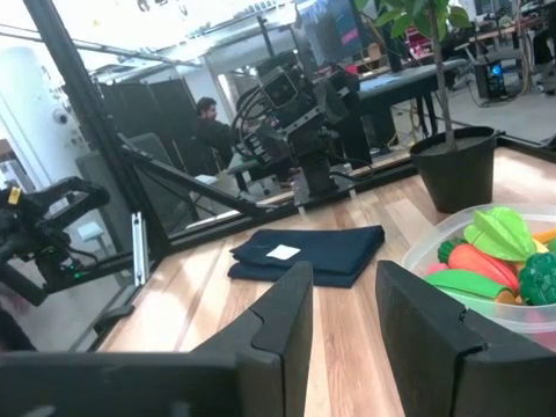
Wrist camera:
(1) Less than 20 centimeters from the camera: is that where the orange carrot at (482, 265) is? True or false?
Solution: False.
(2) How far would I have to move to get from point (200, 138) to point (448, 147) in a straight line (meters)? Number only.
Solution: 4.154
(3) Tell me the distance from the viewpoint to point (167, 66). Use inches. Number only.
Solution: 178.2
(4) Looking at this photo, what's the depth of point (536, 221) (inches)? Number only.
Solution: 14.3
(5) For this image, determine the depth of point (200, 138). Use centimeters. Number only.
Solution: 445.7
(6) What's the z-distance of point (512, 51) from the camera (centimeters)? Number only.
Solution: 464.2
